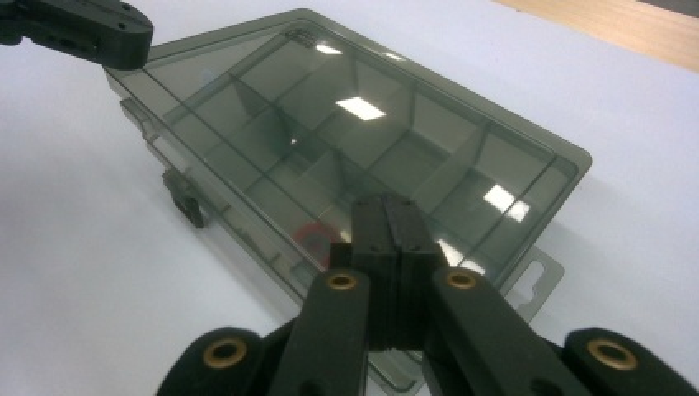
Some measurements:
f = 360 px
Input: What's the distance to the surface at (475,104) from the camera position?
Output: 0.190 metres
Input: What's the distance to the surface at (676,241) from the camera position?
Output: 0.190 metres
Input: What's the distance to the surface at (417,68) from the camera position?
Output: 0.210 metres
